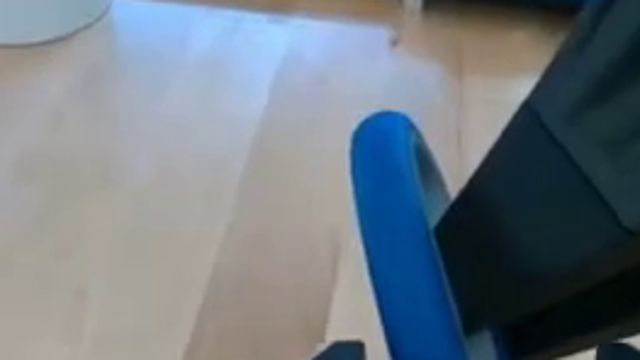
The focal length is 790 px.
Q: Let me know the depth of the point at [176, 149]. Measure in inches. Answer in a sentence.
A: The point at [176, 149] appears at a camera distance of 14.1 inches.
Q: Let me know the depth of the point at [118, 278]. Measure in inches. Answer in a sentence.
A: The point at [118, 278] appears at a camera distance of 11.8 inches.
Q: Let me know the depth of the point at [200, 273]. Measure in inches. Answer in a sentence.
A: The point at [200, 273] appears at a camera distance of 12.0 inches.
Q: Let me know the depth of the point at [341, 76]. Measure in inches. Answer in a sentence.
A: The point at [341, 76] appears at a camera distance of 16.0 inches.
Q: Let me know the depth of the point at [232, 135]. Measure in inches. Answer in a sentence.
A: The point at [232, 135] appears at a camera distance of 14.5 inches.
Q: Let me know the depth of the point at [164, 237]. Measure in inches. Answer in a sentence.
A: The point at [164, 237] appears at a camera distance of 12.5 inches.
